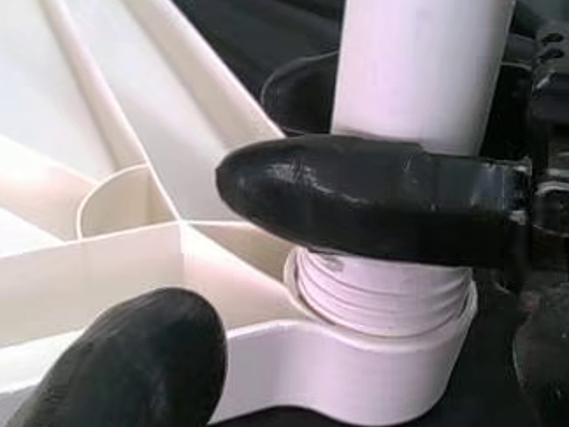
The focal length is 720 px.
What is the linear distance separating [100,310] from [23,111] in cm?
8.6

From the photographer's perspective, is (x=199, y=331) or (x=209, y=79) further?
(x=209, y=79)

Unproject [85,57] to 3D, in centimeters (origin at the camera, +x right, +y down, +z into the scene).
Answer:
(-5.2, -4.1, 19.5)

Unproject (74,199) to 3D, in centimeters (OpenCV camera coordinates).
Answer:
(-4.2, -0.3, 14.7)

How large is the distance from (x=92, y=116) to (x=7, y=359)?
0.086 m

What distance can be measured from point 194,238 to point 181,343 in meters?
0.051

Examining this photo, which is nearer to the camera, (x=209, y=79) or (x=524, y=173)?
(x=524, y=173)

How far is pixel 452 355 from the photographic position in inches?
4.79

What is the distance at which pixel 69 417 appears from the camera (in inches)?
2.44

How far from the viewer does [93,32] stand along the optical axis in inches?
9.63

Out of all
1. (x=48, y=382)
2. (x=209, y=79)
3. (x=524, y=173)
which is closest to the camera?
(x=48, y=382)

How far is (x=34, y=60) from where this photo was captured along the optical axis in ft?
0.729

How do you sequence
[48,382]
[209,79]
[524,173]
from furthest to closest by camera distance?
[209,79] > [524,173] > [48,382]

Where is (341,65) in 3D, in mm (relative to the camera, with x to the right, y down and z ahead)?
(9, -22, 112)

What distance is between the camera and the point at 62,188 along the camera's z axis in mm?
148

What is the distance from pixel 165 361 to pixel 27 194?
0.094 meters

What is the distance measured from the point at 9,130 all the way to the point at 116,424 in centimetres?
14.4

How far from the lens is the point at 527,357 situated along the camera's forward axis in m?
0.093

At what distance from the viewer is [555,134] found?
12.6 cm

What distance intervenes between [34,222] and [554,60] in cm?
11.2

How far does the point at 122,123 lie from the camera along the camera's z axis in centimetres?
16.5

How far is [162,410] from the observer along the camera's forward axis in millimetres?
71

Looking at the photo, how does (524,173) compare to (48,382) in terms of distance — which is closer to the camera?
(48,382)
